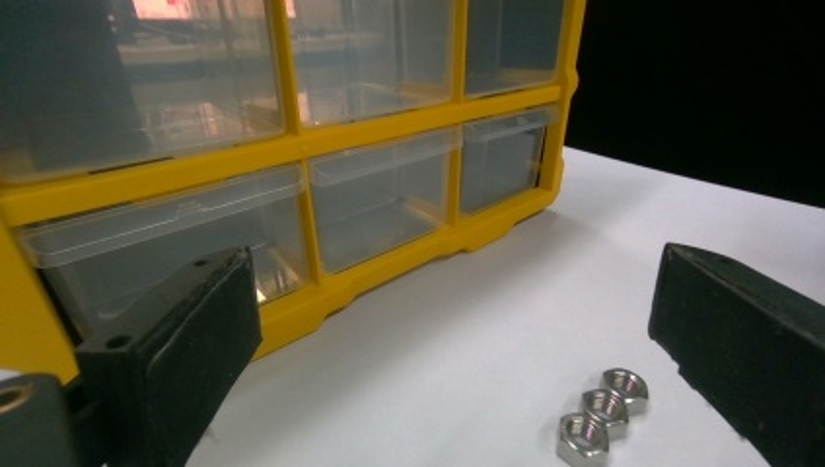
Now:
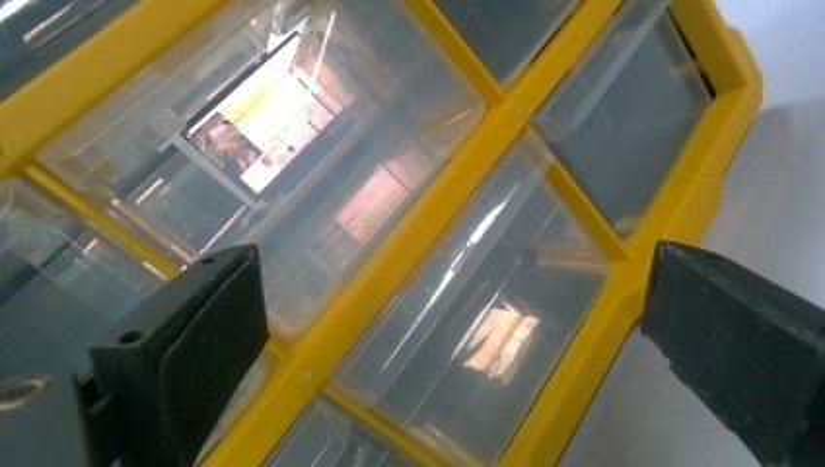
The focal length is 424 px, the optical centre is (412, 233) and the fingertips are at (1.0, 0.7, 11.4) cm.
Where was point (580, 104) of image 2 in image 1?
[488, 133]
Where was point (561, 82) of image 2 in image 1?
[487, 117]
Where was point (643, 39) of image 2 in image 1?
[528, 129]
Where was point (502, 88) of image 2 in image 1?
[463, 97]
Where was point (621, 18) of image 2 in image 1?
[527, 113]
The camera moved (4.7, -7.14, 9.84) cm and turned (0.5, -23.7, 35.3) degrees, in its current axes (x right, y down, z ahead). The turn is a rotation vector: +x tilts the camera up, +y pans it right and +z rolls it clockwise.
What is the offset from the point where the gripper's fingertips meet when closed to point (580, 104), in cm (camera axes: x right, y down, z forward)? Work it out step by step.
Match in image 1: (488, 133)
Lens distortion: small
Corrected for the turn = (488, 133) rotated by (-0.5, 23.7, -35.3) degrees = (594, 37)
Shift in y = 37 - 104 = -67 px
Pixels from centre = 37 - 233 = -196 px
Depth = (focal length * move down - pixels from centre * move ahead) / shift = (424 * (-7.14) - (-196) * 9.84) / (-67) = (-3027.36 - (-1928.64)) / (-67) = -1098.72 / (-67) = 16.4 cm
Right of the camera: about 6.6 cm
Down from the camera: about -5.1 cm
From the fingertips = (right, down, depth) - fingertips = (6.6, -5.1, 16.4) - (1.0, 0.7, 11.4) = (5.6, -5.8, 5.0) cm
Between the fingers? no
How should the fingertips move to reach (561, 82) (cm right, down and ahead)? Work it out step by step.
Match in image 1: (487, 117)
Lens distortion: small
Corrected for the turn = (487, 117) rotated by (-0.5, 23.7, -35.3) degrees = (582, 24)
Shift in y = 24 - 82 = -58 px
Pixels from centre = 24 - 233 = -209 px
Depth = (focal length * move down - pixels from centre * move ahead) / shift = (424 * (-7.14) - (-209) * 9.84) / (-58) = (-3027.36 - (-2056.56)) / (-58) = -970.8 / (-58) = 16.7 cm
Right of the camera = (x - centre x) * depth / focal length = (561 - 412) * 16.7 / 424 = 5.9 cm
Down from the camera = (y - centre y) * depth / focal length = (82 - 233) * 16.7 / 424 = -5.9 cm
From the fingertips = (right, down, depth) - fingertips = (5.9, -5.9, 16.7) - (1.0, 0.7, 11.4) = (4.9, -6.6, 5.3) cm
Between the fingers? no
